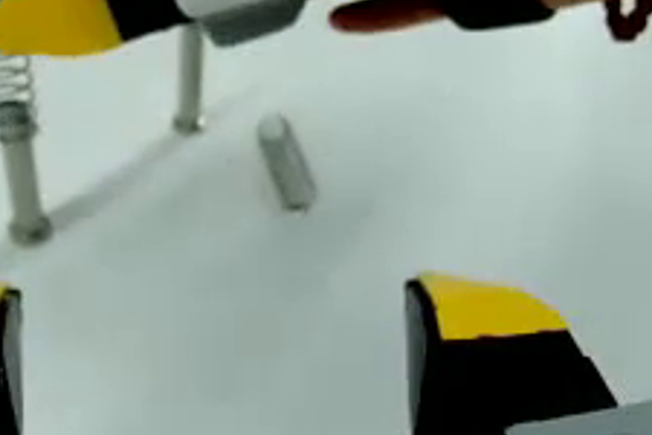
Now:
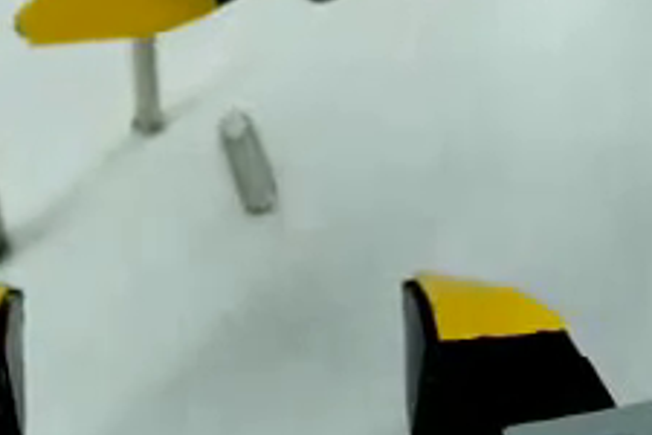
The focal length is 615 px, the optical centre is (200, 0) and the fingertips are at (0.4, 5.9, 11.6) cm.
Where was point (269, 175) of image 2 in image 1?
[307, 175]
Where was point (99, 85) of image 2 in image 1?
[139, 83]
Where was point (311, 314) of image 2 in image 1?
[338, 311]
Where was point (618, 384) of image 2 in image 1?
[620, 383]
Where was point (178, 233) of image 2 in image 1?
[211, 227]
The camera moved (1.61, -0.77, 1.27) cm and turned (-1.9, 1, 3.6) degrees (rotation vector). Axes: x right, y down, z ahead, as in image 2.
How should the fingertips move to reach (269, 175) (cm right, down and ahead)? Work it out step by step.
In image 1: (307, 175)
Lens distortion: too large to triangulate
Depth ≈ 24.1 cm
Right of the camera ≈ 2.8 cm
Down from the camera ≈ 7.1 cm
From the fingertips = (right, down, depth) − fingertips = (2.8, 7.1, 24.1) − (0.4, 5.9, 11.6) = (2.4, 1.2, 12.5) cm
Between the fingers? no
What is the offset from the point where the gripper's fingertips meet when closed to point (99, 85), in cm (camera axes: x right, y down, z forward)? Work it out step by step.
In image 1: (139, 83)
Lens distortion: small
Corrected for the turn = (139, 83) rotated by (1.9, -1, -3.6) degrees = (133, 66)
Parallax in x = 133 − 99 = 34 px
Pixels from centre = 133 − 200 = -67 px
Depth = (focal length × move right − pixels from centre × move ahead) / parallax = (615 × 1.61 − (-67) × 1.27) / 34 = (990.15 − (-85.09)) / 34 = 1075.24 / 34 = 31.6 cm
Right of the camera = (x − centre x) × depth / focal length = (99 − 200) × 31.6 / 615 = -5.2 cm
Down from the camera = (y − centre y) × depth / focal length = (85 − 0) × 31.6 / 615 = 4.4 cm
From the fingertips = (right, down, depth) − fingertips = (-5.2, 4.4, 31.6) − (0.4, 5.9, 11.6) = (-5.6, -1.5, 20.0) cm
Between the fingers? no
